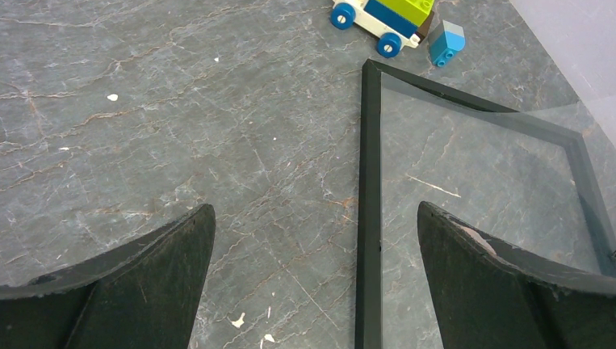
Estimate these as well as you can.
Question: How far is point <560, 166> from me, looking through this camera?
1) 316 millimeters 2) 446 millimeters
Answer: 2

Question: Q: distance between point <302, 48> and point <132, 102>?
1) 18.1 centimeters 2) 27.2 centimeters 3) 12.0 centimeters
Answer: 1

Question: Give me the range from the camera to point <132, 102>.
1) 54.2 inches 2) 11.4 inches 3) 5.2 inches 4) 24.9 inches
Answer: 2

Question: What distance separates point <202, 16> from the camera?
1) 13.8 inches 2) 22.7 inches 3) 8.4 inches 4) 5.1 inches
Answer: 1

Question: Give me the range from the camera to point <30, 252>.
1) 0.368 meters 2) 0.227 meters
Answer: 2

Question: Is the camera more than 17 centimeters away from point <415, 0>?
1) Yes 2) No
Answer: 1

